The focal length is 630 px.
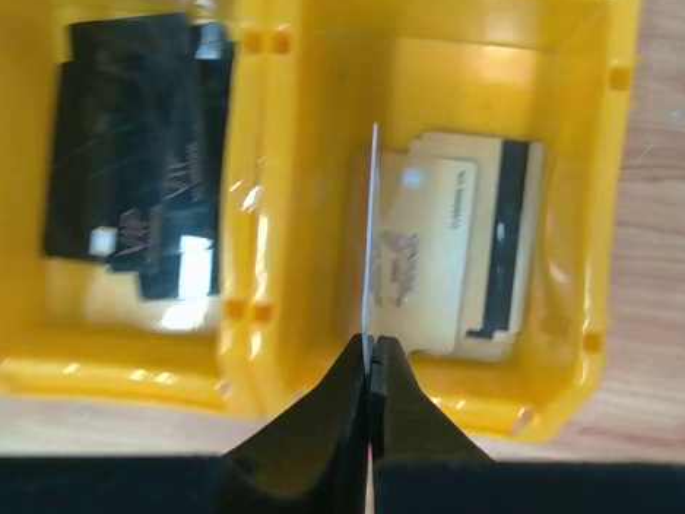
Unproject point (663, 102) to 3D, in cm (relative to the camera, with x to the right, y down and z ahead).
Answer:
(14.4, -6.9, 26.9)

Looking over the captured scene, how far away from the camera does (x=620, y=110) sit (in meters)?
0.200

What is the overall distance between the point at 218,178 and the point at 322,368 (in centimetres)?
9.5

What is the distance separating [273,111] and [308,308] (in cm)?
8.1

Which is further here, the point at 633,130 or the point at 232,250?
the point at 633,130

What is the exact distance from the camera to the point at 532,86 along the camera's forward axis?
0.890 feet

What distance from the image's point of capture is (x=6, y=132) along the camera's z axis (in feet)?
0.865

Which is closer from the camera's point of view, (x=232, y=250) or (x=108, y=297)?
(x=232, y=250)

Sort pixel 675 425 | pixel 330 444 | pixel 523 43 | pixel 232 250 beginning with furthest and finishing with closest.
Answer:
pixel 675 425
pixel 523 43
pixel 232 250
pixel 330 444

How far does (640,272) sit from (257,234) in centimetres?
17.8

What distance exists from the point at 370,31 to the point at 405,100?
1.29 inches

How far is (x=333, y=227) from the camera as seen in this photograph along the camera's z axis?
0.265m

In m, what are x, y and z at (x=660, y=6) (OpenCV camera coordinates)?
(0.140, -0.111, 0.266)

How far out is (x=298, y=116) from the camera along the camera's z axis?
0.214 metres

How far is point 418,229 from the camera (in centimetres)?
27.5

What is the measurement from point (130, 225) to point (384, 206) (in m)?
0.112

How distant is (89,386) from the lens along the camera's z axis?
261 millimetres

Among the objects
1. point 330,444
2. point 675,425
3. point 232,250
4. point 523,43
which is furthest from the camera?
point 675,425

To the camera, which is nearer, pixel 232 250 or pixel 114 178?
pixel 232 250

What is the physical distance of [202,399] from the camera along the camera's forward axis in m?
0.257

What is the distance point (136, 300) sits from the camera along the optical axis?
294mm

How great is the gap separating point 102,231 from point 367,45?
141mm

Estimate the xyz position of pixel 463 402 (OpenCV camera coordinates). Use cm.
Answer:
(4.9, 5.8, 24.7)
